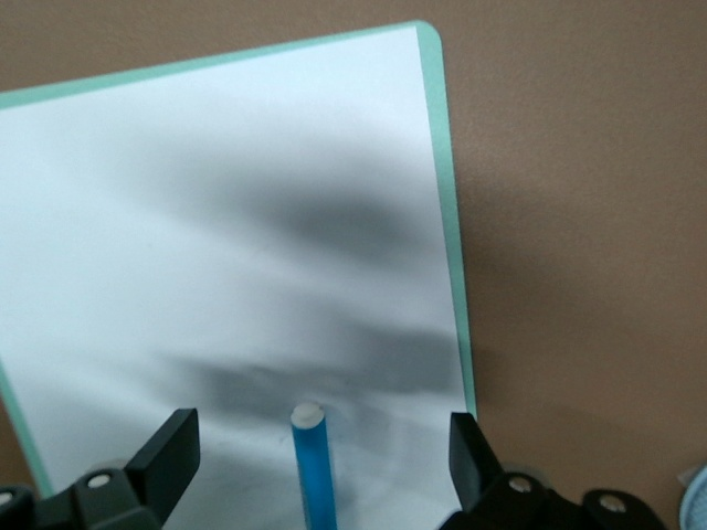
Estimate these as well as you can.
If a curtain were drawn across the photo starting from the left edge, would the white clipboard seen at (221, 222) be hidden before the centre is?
yes
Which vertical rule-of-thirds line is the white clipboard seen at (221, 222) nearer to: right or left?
left
